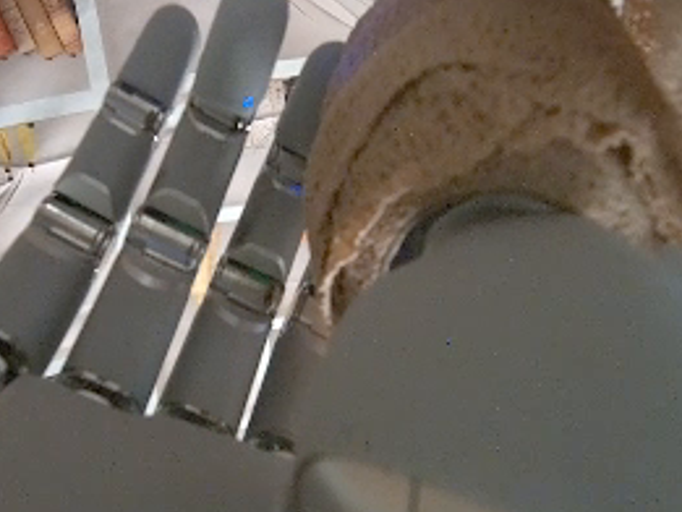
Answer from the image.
Find the real distance, not the image one, between point (37, 121) and point (22, 48). In mm, please. -> approximately 61 millimetres
For this image, is point (14, 139) less than 200 millimetres away from the camera? -> no
Tell me the distance between point (30, 24) and point (14, 139). In mm, please. -> approximately 98 millimetres
Tell me the distance from the viewpoint to point (147, 95). In mm, please. -> approximately 128 millimetres
Distance between point (40, 129) and point (22, 163) please
In mm, please. -> approximately 36 millimetres
Less than 1000 millimetres between the lens and point (22, 48)? -> yes
From this vantage point, how far off is point (40, 129) (mm)? -> approximately 519 millimetres
How far does the camera sit from point (22, 163) (mm)? -> approximately 520 millimetres
